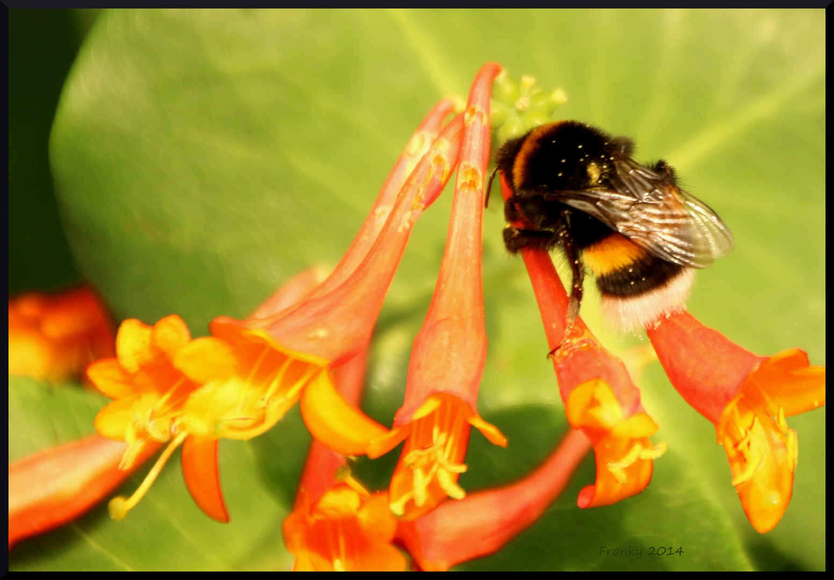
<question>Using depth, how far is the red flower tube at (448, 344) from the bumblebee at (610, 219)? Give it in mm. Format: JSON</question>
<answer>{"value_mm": 20}</answer>
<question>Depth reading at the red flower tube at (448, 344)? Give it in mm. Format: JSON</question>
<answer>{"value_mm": 80}</answer>
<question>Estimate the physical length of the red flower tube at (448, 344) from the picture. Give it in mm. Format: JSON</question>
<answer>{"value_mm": 37}</answer>
